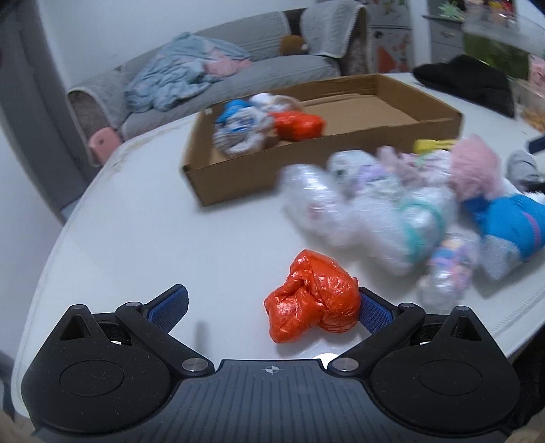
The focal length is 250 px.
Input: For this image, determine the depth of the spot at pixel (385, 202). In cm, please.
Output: It's 15.5 centimeters away.
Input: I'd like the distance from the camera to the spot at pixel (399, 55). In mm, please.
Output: Somewhere near 1265 millimeters.
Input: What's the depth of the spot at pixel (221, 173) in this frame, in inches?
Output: 9.7 inches from the camera.
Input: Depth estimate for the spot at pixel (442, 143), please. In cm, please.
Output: Around 18.1 centimeters.
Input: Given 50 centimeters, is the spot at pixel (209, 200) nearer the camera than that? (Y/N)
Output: Y
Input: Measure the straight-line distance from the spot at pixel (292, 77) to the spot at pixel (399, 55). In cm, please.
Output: Around 88.2 centimeters, point to point.
